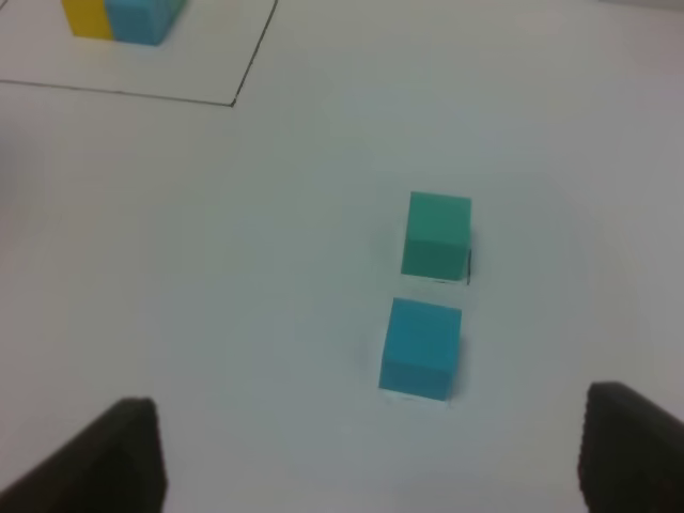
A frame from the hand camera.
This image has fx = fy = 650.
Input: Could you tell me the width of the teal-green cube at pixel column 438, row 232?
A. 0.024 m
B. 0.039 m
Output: B
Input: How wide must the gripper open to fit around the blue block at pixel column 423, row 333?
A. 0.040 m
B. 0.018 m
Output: A
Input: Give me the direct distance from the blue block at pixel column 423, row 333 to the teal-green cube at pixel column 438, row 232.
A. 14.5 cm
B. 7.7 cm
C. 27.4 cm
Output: B
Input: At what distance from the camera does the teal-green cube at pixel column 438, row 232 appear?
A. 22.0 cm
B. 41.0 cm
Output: B
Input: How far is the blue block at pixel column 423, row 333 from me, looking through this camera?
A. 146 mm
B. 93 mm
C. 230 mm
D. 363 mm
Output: D
